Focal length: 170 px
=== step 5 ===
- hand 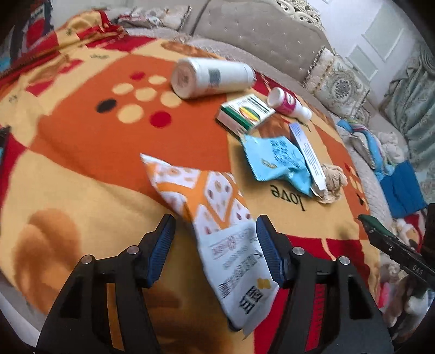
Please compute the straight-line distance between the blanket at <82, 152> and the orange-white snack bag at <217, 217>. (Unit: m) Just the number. 0.147
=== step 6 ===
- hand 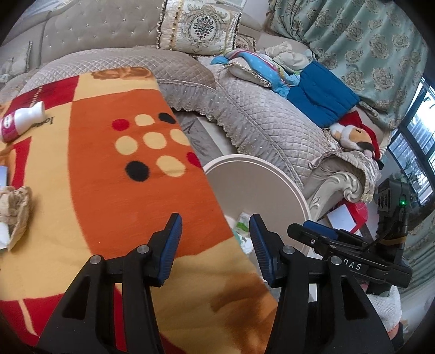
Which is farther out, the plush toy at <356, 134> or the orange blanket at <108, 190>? plush toy
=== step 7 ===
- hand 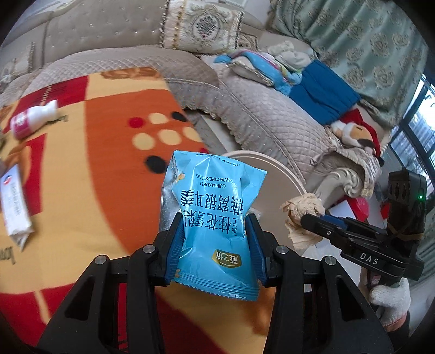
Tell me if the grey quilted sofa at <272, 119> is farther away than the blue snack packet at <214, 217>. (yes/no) yes
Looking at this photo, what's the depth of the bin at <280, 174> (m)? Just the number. 0.404
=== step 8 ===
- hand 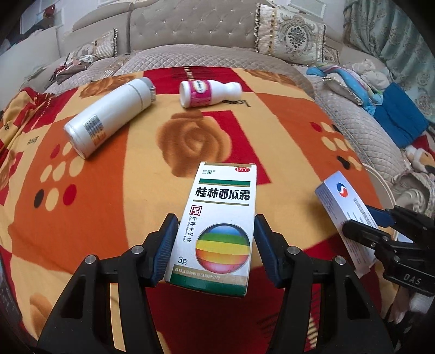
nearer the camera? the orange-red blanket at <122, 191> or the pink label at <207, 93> orange-red blanket
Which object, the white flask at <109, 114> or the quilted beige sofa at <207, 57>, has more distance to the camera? quilted beige sofa
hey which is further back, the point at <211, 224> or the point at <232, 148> point at <232, 148>
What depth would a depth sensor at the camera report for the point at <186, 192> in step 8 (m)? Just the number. 0.185
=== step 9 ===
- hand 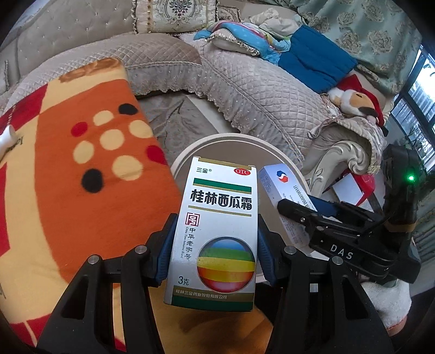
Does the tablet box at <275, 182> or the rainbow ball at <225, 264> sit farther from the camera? tablet box
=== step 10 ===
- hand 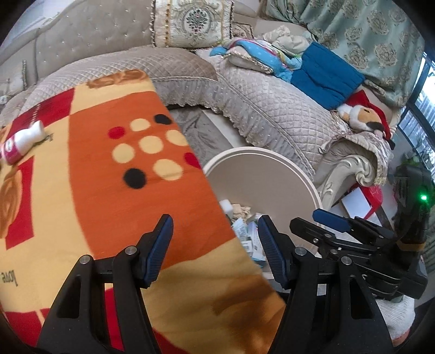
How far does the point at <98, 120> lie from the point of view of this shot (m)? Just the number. 0.227
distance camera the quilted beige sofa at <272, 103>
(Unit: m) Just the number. 0.691
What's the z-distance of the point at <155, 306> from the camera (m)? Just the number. 0.110
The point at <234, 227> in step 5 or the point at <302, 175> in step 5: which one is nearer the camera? point at <234, 227> in step 5
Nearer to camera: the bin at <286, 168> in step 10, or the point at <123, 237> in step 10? point at <123, 237> in step 10
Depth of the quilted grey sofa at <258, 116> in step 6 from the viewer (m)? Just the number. 0.774
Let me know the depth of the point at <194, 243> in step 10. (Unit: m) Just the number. 0.153
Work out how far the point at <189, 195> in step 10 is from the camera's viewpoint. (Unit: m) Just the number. 0.185
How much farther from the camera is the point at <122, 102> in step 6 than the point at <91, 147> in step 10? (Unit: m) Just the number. 0.058
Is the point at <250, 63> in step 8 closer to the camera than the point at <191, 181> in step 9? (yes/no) no
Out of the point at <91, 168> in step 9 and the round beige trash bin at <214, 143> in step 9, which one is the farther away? round beige trash bin at <214, 143> in step 9
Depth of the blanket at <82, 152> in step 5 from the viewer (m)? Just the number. 0.128
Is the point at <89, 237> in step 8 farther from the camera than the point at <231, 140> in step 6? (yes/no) no
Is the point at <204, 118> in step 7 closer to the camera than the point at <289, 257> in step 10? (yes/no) no
